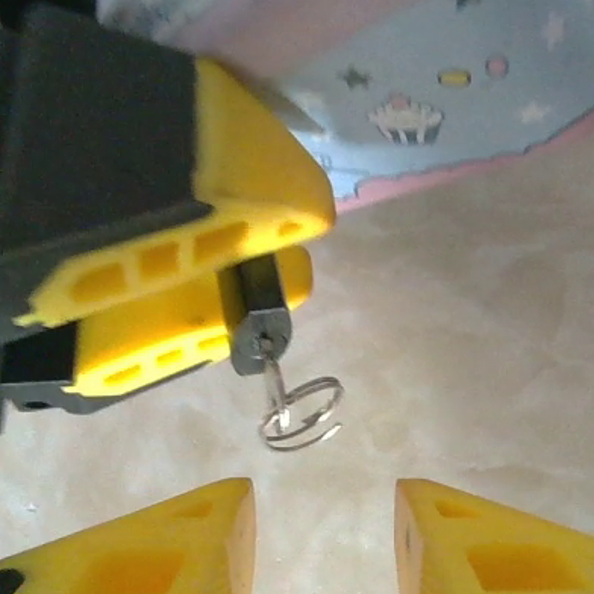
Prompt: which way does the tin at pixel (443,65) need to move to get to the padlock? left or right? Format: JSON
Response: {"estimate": "left"}

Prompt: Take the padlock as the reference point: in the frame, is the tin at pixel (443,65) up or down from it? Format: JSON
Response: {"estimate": "up"}

